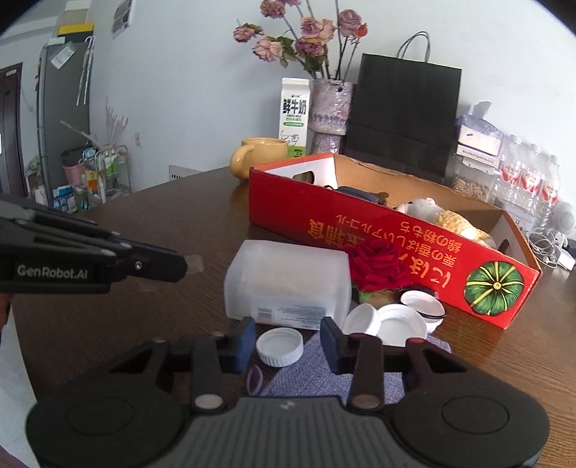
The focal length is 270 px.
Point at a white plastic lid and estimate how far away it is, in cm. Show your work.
Position in the image: (279, 346)
Opposite edges: (257, 353), (303, 341)
Span in the image = √((303 − 257)² + (353 − 341)²) = 48 px
Actual span ≈ 2.9 cm
Depth = focal length × actual span / span in the image = 270 × 2.9 / 48 = 16.3 cm
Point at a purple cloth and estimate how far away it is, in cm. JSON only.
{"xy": [309, 377], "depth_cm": 14.9}
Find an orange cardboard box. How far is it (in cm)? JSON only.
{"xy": [489, 283], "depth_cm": 19.2}
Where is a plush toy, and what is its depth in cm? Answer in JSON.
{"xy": [423, 208], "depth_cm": 28.5}
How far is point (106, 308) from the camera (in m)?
0.18
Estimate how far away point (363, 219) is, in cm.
24.2
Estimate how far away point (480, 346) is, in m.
0.18
